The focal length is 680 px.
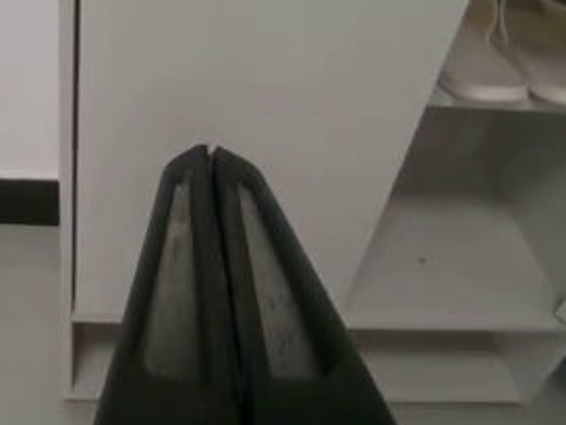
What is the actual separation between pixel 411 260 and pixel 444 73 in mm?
224

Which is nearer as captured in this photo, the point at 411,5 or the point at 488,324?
the point at 411,5

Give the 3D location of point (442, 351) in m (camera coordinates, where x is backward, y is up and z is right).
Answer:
(-0.818, -0.156, 0.174)

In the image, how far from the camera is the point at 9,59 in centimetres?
67.7

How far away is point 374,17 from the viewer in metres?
0.430

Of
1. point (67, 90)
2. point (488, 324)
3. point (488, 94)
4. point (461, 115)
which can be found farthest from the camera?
point (461, 115)

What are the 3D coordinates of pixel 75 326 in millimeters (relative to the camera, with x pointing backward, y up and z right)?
(-588, -102, -186)

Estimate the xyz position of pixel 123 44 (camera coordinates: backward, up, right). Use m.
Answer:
(-0.396, 0.101, -0.096)

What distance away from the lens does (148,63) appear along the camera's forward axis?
16.11 inches

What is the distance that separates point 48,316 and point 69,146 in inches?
14.41

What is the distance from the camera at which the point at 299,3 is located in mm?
409

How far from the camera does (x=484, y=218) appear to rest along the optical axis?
80.7cm

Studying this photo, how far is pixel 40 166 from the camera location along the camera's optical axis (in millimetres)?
773

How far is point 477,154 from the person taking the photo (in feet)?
2.885

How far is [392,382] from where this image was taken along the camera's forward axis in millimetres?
762

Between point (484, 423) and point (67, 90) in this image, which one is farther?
point (484, 423)

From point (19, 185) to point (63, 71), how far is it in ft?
1.415

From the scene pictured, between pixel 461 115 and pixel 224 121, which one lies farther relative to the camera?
pixel 461 115

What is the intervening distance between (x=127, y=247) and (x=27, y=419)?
25.8 centimetres

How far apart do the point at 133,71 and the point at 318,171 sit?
0.161 metres

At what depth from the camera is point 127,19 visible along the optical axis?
38.6 cm

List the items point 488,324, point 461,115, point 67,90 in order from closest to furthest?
1. point 67,90
2. point 488,324
3. point 461,115

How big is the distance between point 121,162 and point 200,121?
2.42 inches
